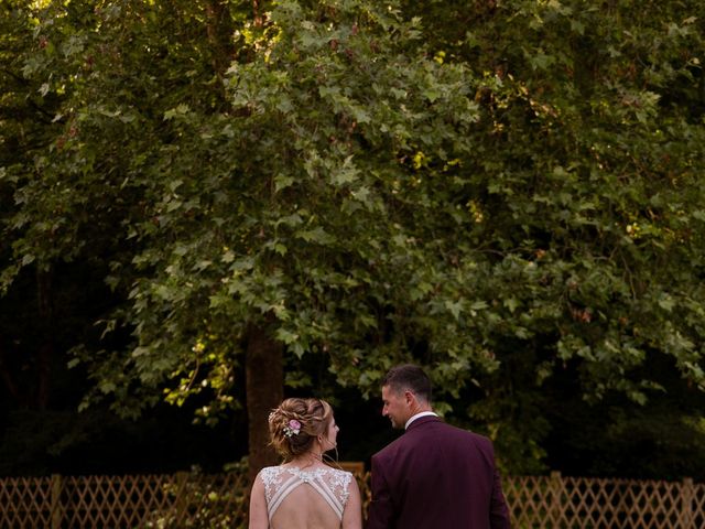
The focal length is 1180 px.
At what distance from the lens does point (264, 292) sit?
9.06 metres

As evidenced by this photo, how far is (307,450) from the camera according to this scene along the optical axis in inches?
204

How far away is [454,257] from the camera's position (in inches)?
447

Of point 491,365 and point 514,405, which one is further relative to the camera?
point 514,405

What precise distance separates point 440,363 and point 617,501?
8.80 meters

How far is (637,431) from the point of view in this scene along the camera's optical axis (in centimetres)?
1562

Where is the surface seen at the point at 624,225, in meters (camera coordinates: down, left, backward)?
(-0.41, -2.83, -12.32)

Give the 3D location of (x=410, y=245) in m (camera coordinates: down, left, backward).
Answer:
(-0.17, -0.51, -10.51)

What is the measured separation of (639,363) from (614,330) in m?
0.40

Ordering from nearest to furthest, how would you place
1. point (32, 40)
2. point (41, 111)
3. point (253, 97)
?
point (253, 97) < point (32, 40) < point (41, 111)

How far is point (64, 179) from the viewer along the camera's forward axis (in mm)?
11344

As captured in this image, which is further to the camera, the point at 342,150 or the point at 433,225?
the point at 433,225

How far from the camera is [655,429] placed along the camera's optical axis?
15492 mm

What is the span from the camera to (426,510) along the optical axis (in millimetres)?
4863

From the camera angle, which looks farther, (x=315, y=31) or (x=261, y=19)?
(x=261, y=19)

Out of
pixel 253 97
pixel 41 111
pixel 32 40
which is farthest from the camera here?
pixel 41 111

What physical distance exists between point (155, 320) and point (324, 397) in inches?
117

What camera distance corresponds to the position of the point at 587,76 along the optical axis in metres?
12.6

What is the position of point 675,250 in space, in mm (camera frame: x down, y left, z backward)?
(-143, -3351, -12234)

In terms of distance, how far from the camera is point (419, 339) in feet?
36.5

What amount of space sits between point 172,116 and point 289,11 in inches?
52.8

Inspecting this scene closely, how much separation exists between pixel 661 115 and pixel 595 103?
200 centimetres

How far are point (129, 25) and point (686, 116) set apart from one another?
23.4 feet
